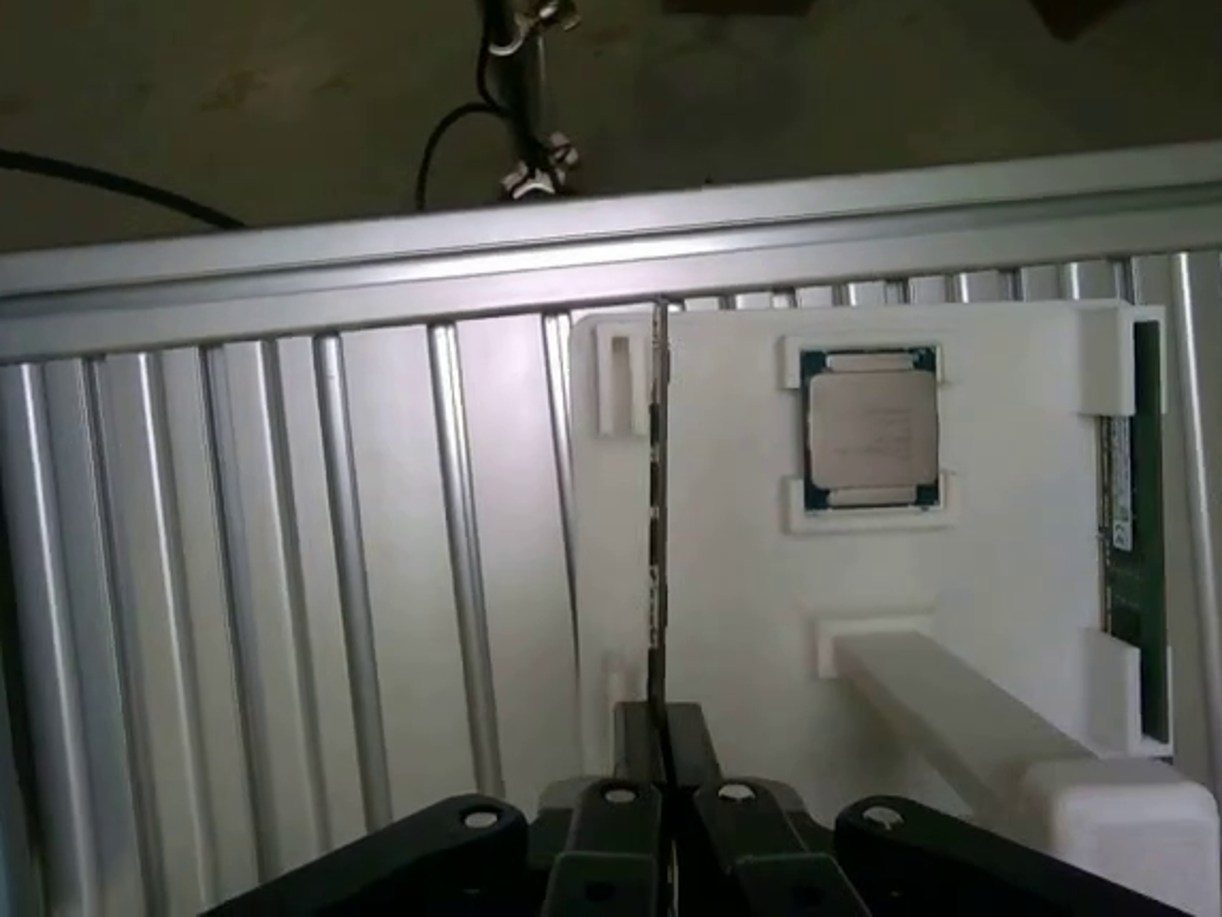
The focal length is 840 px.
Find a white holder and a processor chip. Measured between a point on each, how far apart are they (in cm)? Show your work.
White holder: at (984, 600), depth ~ 28.5 cm
Processor chip: at (871, 429), depth ~ 27.2 cm
Offset across the image ~ 7.3 cm
Depth offset = 28.5 - 27.2 = 1.3 cm
Straight-line distance = sqrt(offset across the image**2 + depth offset**2) = sqrt(7.3**2 + 1.3**2) = 7.4 cm
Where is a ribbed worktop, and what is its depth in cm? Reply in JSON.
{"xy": [239, 576], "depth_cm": 28.8}
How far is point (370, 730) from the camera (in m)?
0.289
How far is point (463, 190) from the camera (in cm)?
114.0
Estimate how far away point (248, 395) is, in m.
0.287
